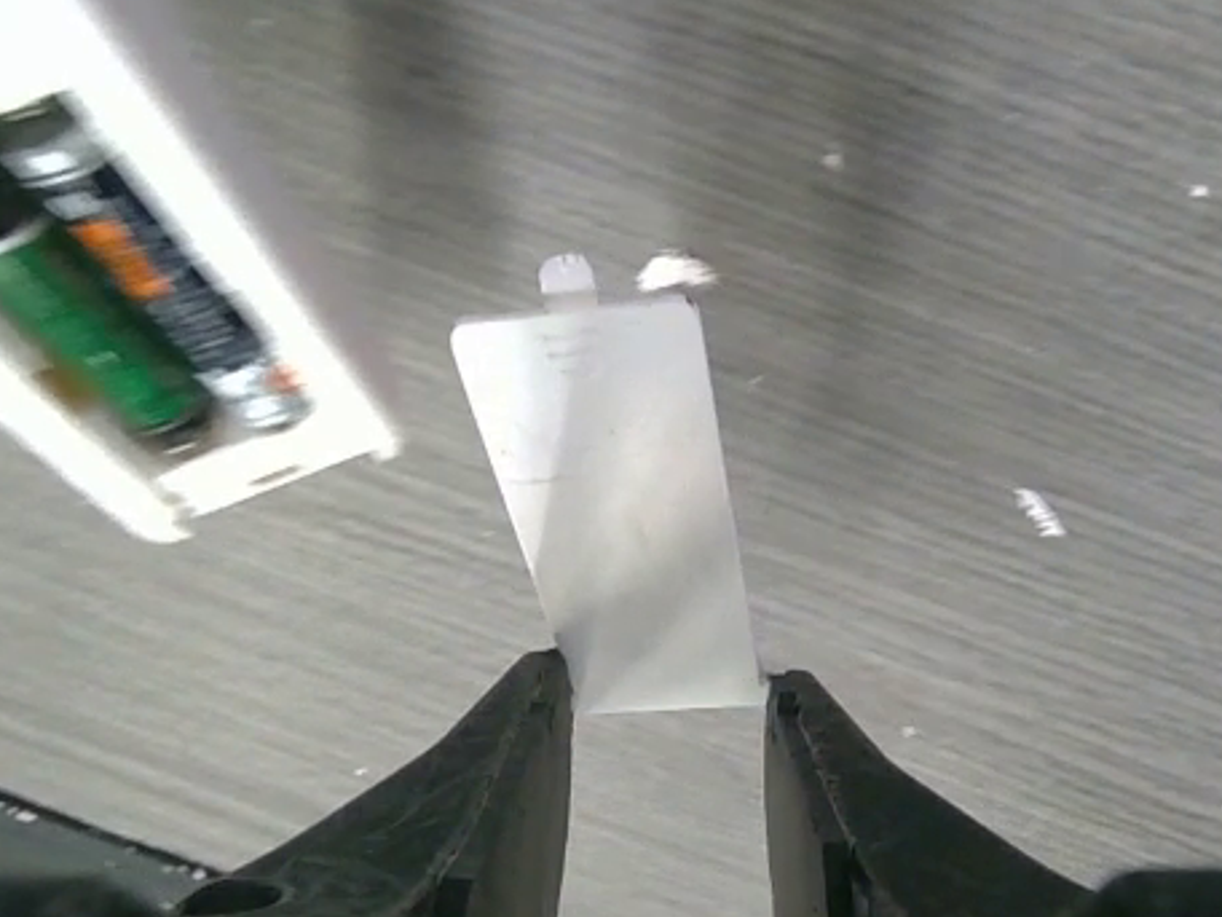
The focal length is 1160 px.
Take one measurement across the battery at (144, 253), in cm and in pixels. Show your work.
Actual span ≈ 4.2 cm
Opposite edges: (9, 112), (302, 419)
Apparent span = sqrt((302 - 9)^2 + (419 - 112)^2) = 424 px
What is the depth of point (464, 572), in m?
0.20
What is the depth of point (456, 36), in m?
0.15
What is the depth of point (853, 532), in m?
0.18
